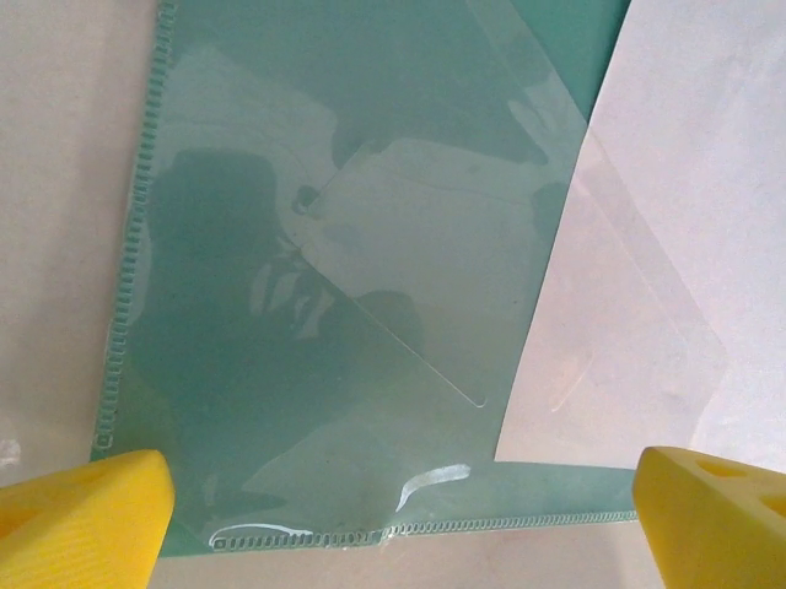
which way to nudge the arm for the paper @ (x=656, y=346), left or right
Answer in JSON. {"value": "right"}
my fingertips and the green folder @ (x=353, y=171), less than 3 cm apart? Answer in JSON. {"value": false}
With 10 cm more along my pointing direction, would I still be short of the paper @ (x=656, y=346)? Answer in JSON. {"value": false}
